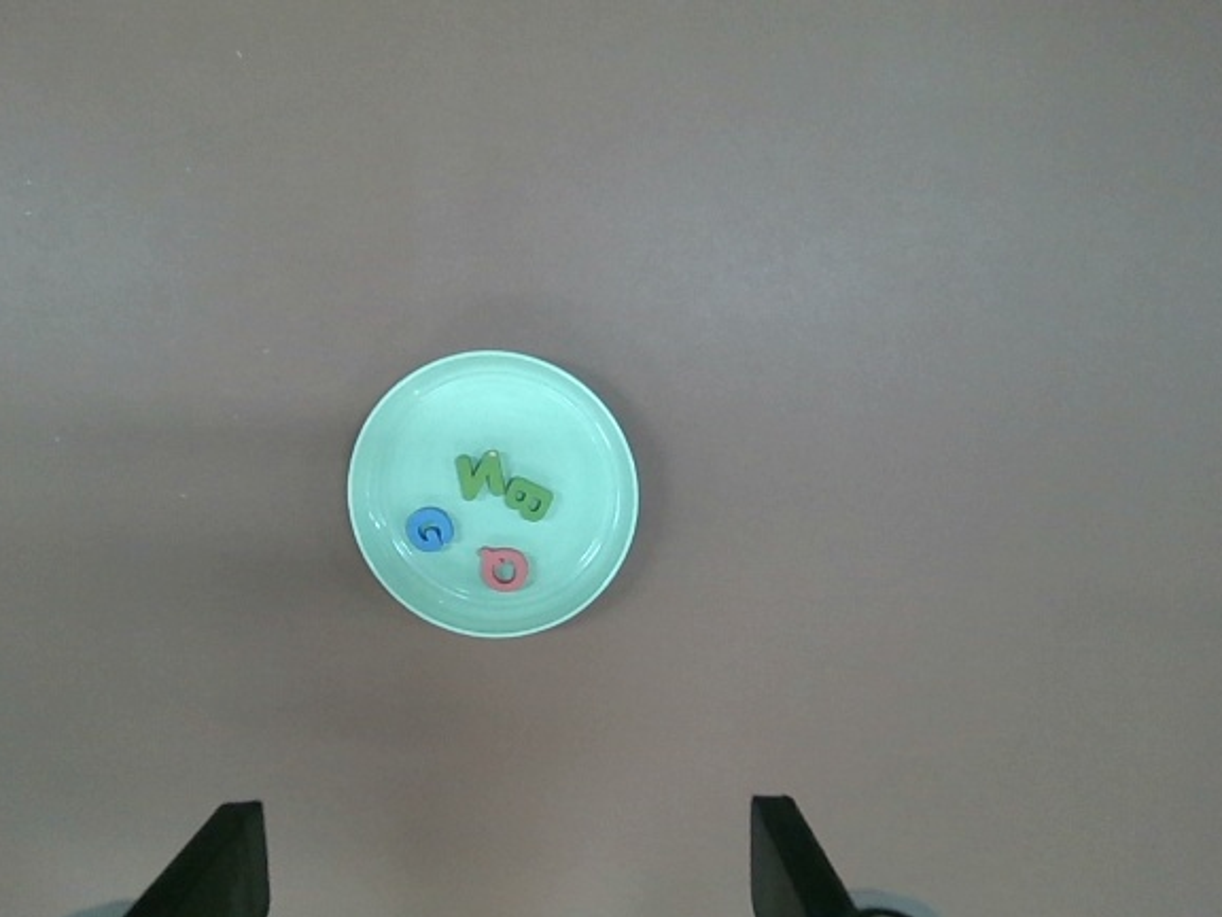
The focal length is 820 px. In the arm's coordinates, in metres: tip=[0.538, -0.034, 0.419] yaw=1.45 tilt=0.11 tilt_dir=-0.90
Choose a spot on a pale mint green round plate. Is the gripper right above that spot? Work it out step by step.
Pale mint green round plate: at (554, 489)
Spot straight below the gripper: (588, 482)
Offset right in the picture ~ -0.023 m
Offset up in the picture ~ -0.006 m
Picture right, in the arm's axes = (cos(yaw), sin(yaw)) = (cos(1.45), sin(1.45)) = (0.121, 0.993)
Picture up, in the arm's axes = (-sin(yaw), cos(yaw)) = (-0.993, 0.121)
Move = offset right * picture right + offset up * picture up = -0.023 * (0.121, 0.993) + (-0.006) * (-0.993, 0.121) = (0.003, -0.024) m
Target = tip + move = (0.538, -0.034) + (0.003, -0.024) = (0.541, -0.058) m
Distance to move = sqrt(0.003**2 + (-0.024)**2) = 0.024 m
Lined up (within 0.02 m)? 0.024 >= 0.02, so no
